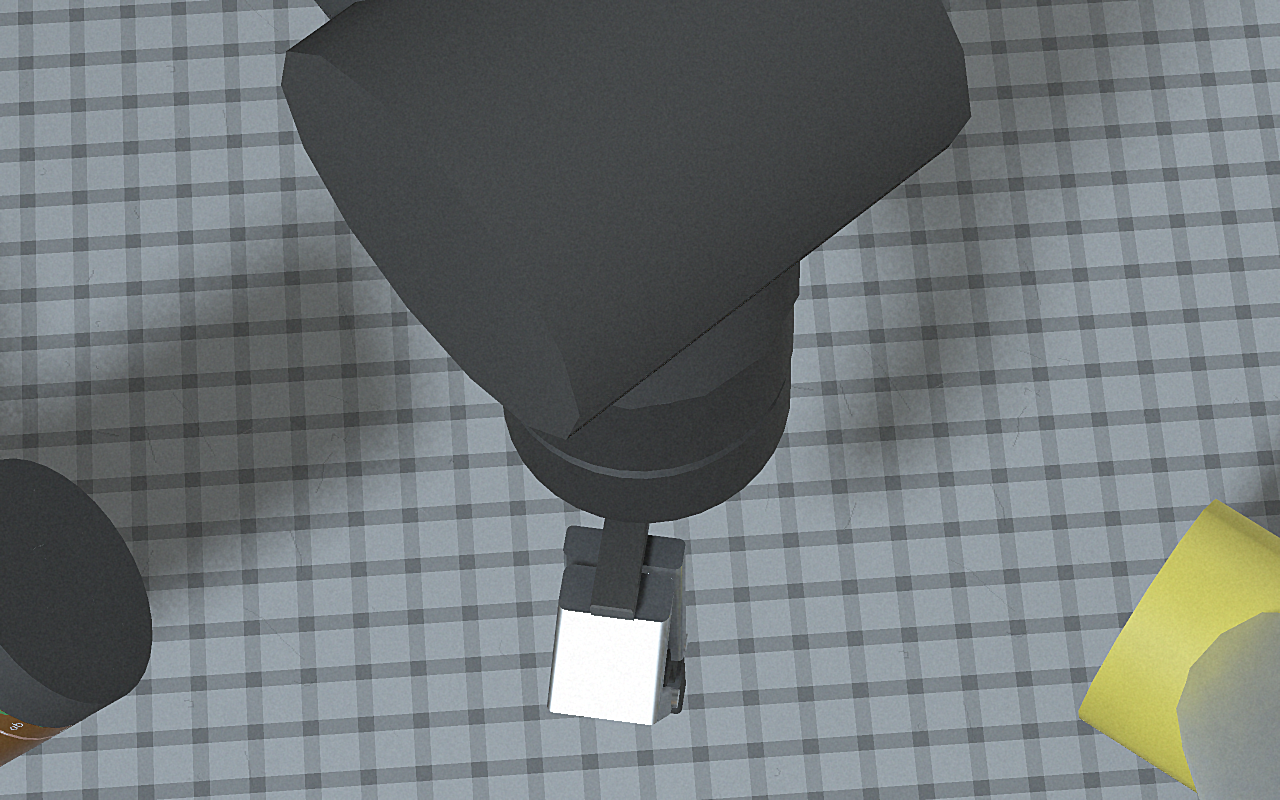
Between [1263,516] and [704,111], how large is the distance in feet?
1.624

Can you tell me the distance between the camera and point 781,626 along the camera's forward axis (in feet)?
3.809

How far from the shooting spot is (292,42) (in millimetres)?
1240

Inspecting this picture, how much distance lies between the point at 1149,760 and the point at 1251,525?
73 millimetres

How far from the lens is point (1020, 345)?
3.934 ft

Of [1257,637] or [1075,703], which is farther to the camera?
[1075,703]

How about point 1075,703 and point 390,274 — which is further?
point 1075,703

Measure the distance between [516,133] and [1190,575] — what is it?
0.379 meters

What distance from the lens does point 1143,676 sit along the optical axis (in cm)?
103.6

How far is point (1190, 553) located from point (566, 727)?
215mm

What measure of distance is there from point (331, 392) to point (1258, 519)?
0.297 m

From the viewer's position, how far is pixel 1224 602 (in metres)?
1.033

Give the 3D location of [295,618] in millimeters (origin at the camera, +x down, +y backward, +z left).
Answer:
(68, -1161, 107)

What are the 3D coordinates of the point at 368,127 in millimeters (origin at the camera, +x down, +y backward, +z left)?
(-54, -737, 54)

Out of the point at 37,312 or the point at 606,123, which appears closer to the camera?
the point at 606,123

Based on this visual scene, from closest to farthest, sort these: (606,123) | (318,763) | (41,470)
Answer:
(606,123), (41,470), (318,763)

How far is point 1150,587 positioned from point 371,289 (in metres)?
0.299

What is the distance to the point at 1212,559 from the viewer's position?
103.8 cm

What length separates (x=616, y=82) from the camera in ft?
2.368

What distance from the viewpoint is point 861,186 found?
0.759m

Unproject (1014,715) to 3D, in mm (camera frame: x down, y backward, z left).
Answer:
(97, -1150, -116)

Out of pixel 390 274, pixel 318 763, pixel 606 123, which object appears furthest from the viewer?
pixel 318 763

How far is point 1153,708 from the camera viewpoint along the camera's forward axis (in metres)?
1.039
